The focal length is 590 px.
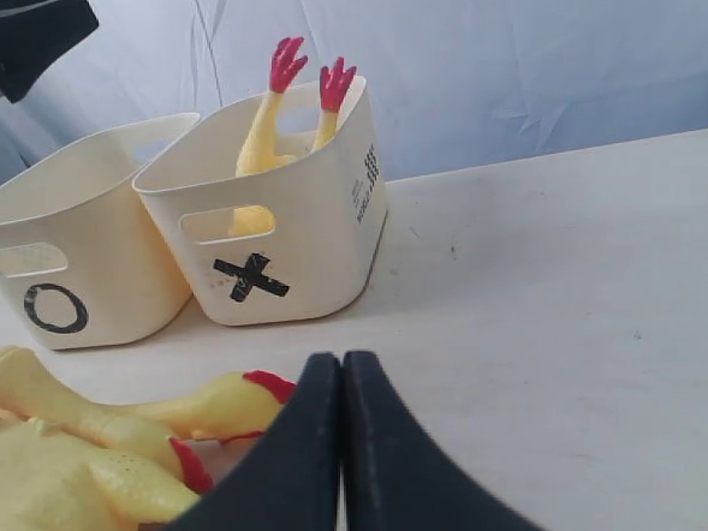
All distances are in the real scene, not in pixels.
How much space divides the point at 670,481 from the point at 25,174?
61.0 centimetres

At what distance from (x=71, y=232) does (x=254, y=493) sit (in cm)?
45.1

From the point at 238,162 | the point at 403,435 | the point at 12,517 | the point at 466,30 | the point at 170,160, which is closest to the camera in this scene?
the point at 403,435

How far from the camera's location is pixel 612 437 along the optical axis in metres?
0.33

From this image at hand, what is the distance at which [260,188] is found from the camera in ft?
1.37

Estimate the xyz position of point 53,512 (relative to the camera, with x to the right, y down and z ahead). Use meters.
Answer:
(-0.142, 0.116, 0.285)

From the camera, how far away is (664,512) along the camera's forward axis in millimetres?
292

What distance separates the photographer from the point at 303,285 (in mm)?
466

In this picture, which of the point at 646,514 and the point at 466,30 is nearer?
the point at 646,514

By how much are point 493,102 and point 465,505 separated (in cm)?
74.2

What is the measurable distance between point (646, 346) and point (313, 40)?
0.56 m

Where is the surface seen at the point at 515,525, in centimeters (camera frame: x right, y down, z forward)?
(1.7, 2.7, 6.4)

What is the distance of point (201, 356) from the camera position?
493 mm

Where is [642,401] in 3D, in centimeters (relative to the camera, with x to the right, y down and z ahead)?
(16.4, 7.7, 34.8)

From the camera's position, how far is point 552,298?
0.44 m

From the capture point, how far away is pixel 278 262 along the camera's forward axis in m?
0.46

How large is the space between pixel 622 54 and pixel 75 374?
67.3 centimetres

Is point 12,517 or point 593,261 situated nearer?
point 12,517

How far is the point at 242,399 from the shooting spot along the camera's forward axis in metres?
0.37

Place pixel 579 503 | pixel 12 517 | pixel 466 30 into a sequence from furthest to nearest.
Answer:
pixel 466 30 → pixel 579 503 → pixel 12 517

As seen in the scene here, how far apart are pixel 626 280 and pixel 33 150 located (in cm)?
98.9

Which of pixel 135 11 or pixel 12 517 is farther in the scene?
pixel 135 11

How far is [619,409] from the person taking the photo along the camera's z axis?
34.8 centimetres
